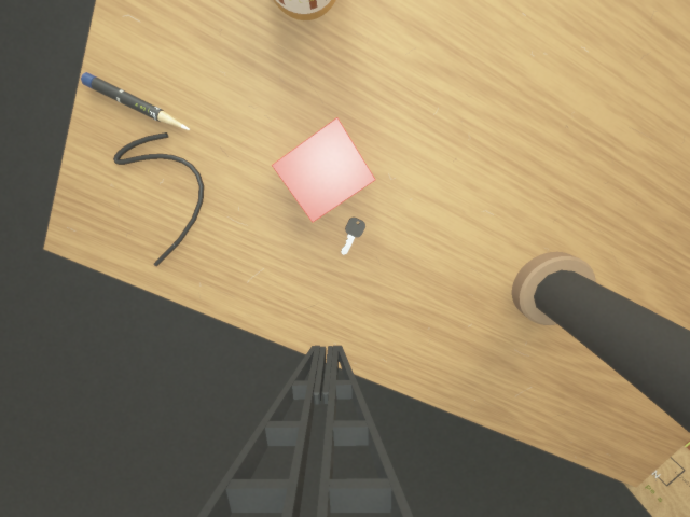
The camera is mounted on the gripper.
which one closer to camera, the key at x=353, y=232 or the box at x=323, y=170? the box
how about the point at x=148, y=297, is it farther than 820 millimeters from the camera yes
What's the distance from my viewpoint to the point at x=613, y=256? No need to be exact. about 371 millimeters
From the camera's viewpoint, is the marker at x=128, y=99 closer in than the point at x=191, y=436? yes
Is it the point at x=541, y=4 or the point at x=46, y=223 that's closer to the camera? the point at x=541, y=4
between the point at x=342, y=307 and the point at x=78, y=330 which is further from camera the point at x=78, y=330
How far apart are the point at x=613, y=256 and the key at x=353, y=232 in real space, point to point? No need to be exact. about 316 millimeters
